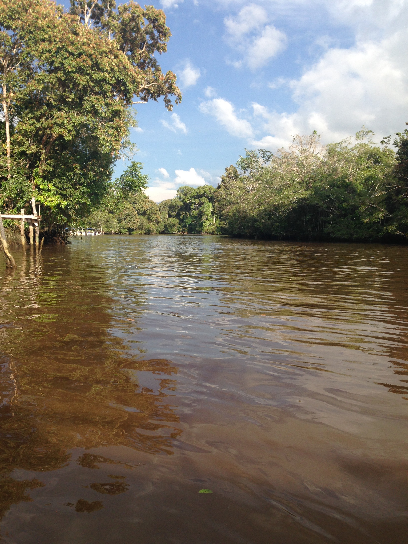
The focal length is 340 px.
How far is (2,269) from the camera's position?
1152 centimetres

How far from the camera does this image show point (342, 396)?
284 centimetres

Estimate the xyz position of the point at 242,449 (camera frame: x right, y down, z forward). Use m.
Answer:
(0.24, 1.10, 2.12)

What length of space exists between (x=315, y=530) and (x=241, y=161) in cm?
7023

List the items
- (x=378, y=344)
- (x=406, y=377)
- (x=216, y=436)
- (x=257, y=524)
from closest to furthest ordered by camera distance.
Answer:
1. (x=257, y=524)
2. (x=216, y=436)
3. (x=406, y=377)
4. (x=378, y=344)

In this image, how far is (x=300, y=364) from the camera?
350cm

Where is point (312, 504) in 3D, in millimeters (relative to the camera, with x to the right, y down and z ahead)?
(532, 1138, 1680)

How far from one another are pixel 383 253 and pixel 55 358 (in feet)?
69.2

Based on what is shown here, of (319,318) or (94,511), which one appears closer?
(94,511)

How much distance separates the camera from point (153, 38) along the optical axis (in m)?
25.6

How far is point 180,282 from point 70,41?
16.1 meters

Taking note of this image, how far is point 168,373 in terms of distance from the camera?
3234 millimetres

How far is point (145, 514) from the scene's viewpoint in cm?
161

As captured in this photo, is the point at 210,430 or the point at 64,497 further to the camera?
the point at 210,430

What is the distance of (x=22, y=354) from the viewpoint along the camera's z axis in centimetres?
367

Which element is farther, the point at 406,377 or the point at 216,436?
the point at 406,377

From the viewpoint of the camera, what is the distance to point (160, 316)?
540 cm

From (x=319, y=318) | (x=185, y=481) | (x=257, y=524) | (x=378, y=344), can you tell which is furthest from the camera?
(x=319, y=318)

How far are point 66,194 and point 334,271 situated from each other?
1676 centimetres

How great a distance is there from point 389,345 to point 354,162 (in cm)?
3954

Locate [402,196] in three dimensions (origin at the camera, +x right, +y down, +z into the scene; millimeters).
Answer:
(17424, -6626, 30031)

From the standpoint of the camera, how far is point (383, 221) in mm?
34688

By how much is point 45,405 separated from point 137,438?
0.87m
